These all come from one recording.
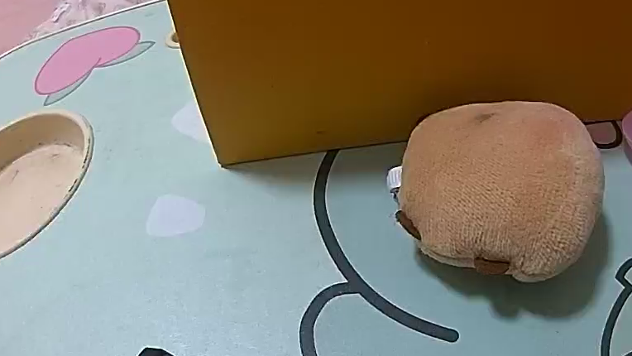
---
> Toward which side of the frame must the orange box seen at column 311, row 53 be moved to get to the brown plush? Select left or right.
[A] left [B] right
B
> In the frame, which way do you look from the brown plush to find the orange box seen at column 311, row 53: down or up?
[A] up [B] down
A
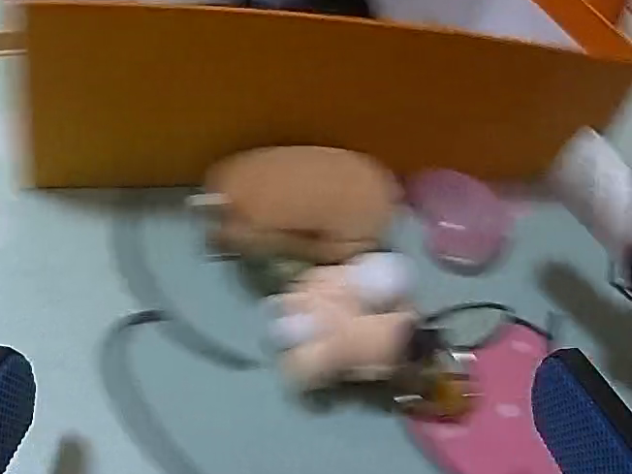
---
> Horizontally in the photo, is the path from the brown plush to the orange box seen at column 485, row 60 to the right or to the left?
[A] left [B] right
B
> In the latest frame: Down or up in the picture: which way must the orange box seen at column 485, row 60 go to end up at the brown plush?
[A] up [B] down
B
